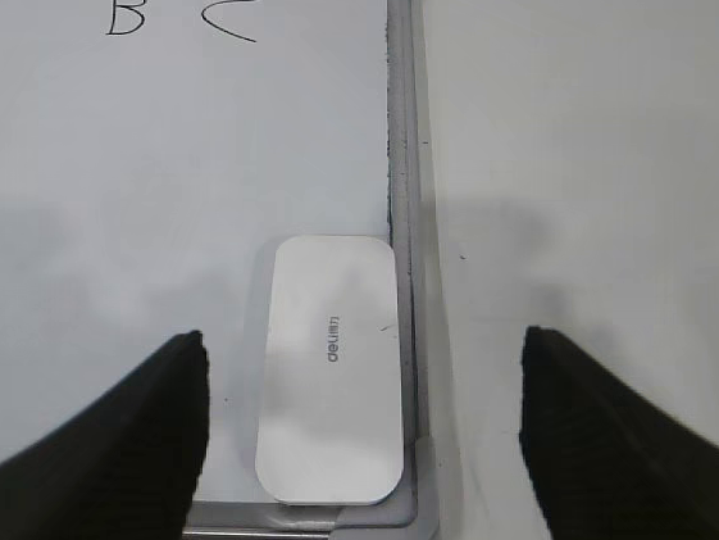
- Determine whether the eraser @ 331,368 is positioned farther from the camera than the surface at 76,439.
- yes
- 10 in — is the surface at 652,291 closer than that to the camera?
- no
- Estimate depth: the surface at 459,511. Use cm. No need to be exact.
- I'd estimate 29 cm.
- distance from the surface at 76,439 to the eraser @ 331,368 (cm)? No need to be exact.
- Looks like 20 cm.
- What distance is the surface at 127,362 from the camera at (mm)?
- Somewhere near 312 mm.
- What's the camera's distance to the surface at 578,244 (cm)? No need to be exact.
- It's roughly 37 cm from the lens.
